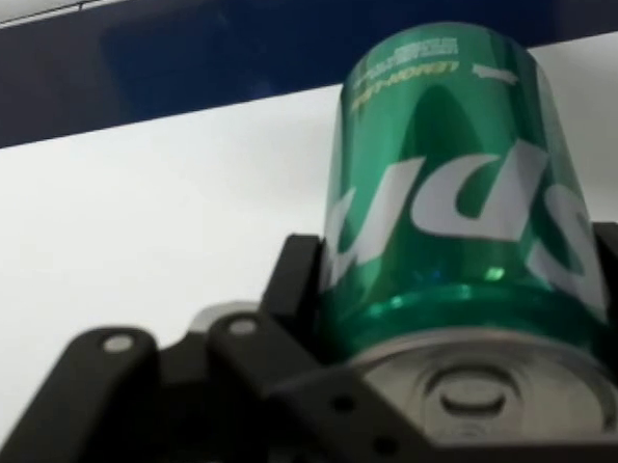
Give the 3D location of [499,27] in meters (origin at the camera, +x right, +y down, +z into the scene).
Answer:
(0.056, -0.060, 0.222)

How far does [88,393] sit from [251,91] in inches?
5.59

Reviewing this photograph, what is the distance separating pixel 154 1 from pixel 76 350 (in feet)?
0.642

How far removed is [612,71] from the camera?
0.219 m

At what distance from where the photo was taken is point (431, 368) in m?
0.121

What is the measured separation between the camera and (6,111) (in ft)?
0.846

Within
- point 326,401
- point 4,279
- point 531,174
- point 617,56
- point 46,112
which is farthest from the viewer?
point 4,279

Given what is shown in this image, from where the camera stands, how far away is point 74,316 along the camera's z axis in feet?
1.049

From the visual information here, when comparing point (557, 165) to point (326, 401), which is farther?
point (557, 165)

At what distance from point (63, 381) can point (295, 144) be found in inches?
5.66

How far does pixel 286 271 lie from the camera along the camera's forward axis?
5.69 inches

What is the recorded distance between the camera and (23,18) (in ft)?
3.300

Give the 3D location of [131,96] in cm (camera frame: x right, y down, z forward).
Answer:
(-5.8, -4.4, 24.6)

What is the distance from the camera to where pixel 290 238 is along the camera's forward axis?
0.160m

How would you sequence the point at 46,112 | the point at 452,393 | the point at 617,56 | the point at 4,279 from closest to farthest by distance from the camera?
the point at 452,393, the point at 617,56, the point at 46,112, the point at 4,279

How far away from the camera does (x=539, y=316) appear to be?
121 mm

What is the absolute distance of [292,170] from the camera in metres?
0.250

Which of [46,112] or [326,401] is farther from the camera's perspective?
[46,112]

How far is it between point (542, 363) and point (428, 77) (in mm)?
69

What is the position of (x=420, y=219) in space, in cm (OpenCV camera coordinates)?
(1.9, -0.2, 13.4)

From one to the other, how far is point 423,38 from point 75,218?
0.152 m

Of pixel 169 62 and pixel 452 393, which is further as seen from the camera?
pixel 169 62
